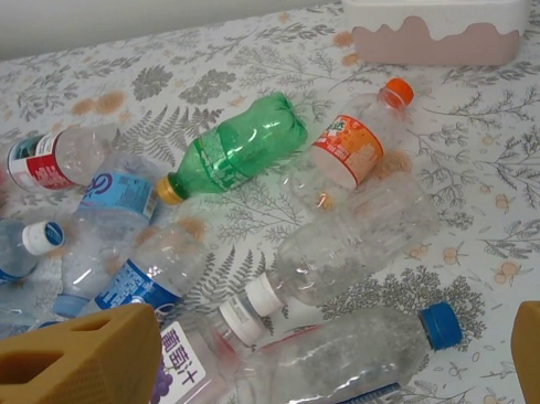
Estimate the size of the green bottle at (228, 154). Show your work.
Actual span ~ 15.8 cm
Edges: (161, 197), (294, 113)
Span in pixels = sqrt((294 - 161)**2 + (197 - 113)**2) = 157 px
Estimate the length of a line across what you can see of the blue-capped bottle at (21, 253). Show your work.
Actual span ~ 5.5 cm
Edges: (21, 221), (21, 277)
Span in pixels = 277 - 221 = 56 px
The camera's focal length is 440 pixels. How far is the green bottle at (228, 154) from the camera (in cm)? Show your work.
Depth = focal length * actual span / span in pixels = 440 * 15.8 / 157 = 44.3 cm
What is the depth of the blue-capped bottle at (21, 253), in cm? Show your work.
Depth = focal length * actual span / span in pixels = 440 * 5.5 / 56 = 43.2 cm
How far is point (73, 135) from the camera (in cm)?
45.0
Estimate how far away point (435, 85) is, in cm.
47.4
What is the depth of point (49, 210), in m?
0.489
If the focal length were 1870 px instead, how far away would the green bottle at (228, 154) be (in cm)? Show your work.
Depth = focal length * actual span / span in pixels = 1870 * 15.8 / 157 = 188.2 cm
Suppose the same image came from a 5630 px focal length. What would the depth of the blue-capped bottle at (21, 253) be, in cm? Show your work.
Depth = focal length * actual span / span in pixels = 5630 * 5.5 / 56 = 552.9 cm
